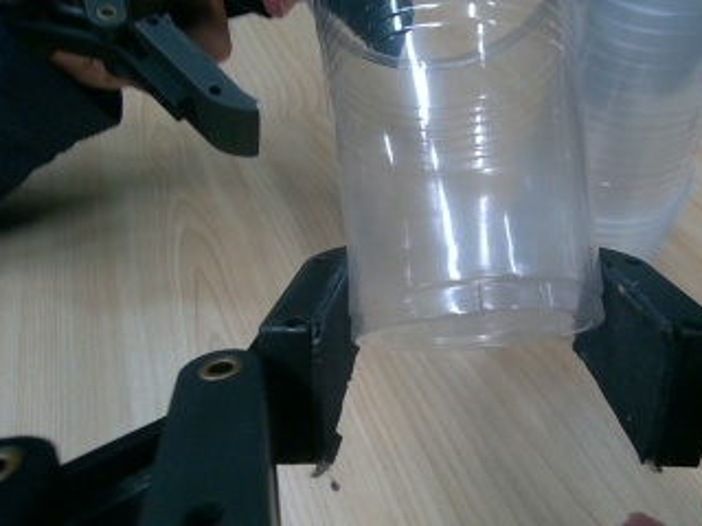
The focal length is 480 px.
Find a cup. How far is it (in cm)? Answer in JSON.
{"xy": [477, 277], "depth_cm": 7.7}
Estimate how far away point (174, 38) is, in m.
0.129
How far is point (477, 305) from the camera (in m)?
0.076
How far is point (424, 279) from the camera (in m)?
0.078
